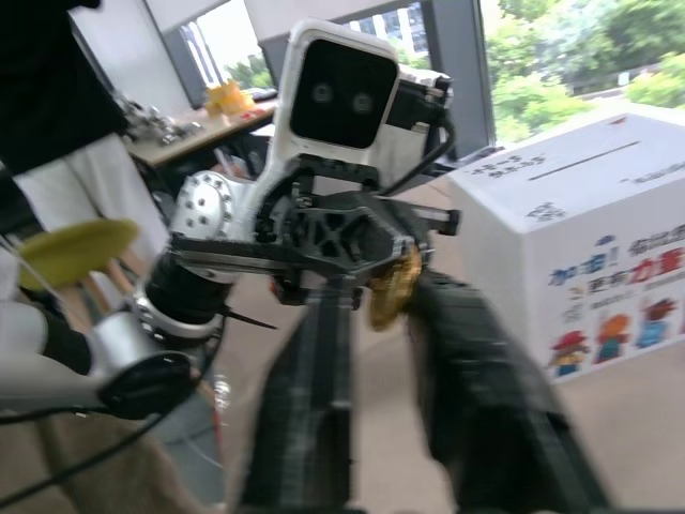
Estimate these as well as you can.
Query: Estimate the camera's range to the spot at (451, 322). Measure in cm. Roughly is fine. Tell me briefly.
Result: Roughly 8 centimetres.
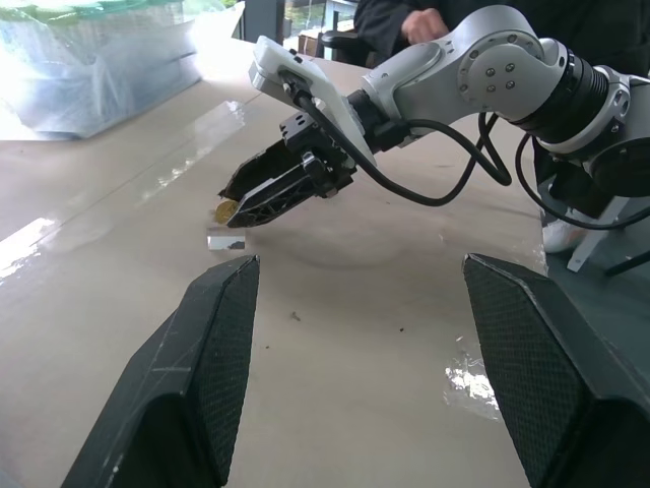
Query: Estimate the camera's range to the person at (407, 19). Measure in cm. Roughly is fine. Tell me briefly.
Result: Roughly 83 centimetres.
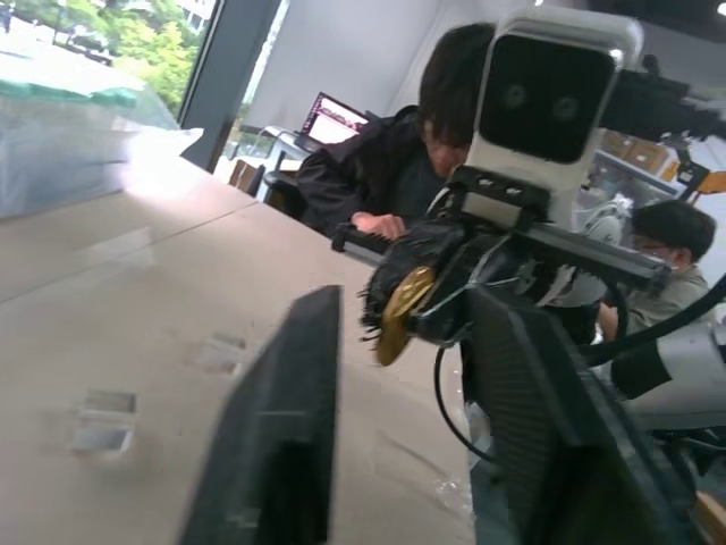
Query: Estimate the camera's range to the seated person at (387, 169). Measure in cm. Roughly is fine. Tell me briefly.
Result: Roughly 100 centimetres.
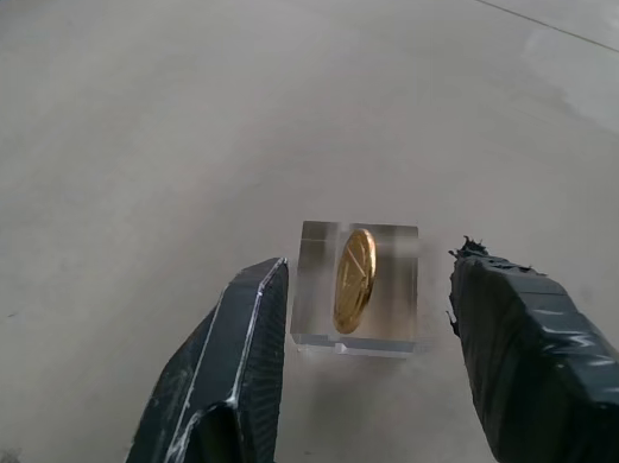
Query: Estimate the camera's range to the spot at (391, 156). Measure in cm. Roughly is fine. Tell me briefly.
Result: Roughly 16 centimetres.
